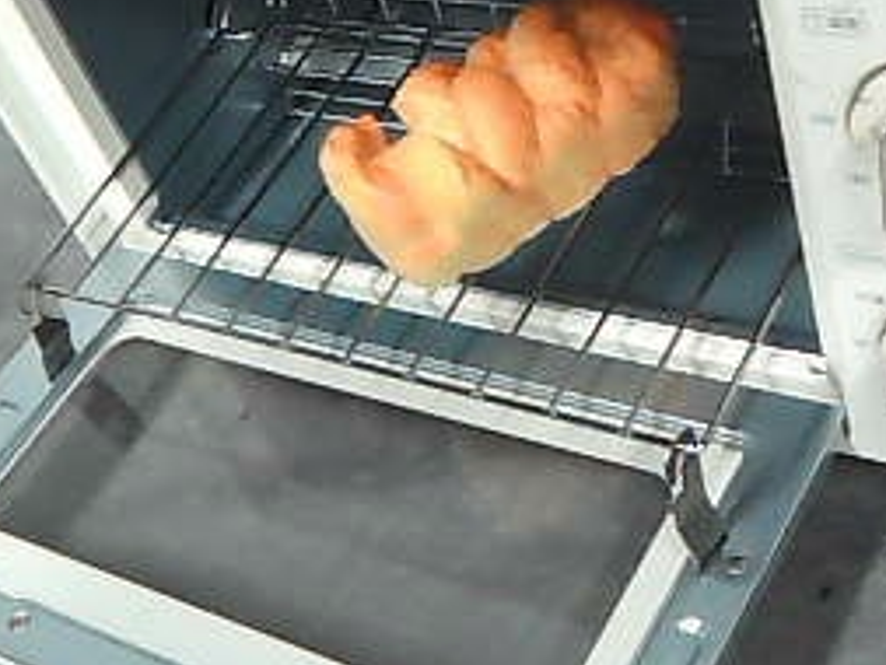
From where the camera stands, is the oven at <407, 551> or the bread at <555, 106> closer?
The bread.
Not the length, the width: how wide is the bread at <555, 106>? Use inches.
2.1 in.
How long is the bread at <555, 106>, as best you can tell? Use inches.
4.1 in.
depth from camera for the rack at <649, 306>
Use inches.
19.9 in.
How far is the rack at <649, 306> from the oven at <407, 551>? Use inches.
4.3 in.
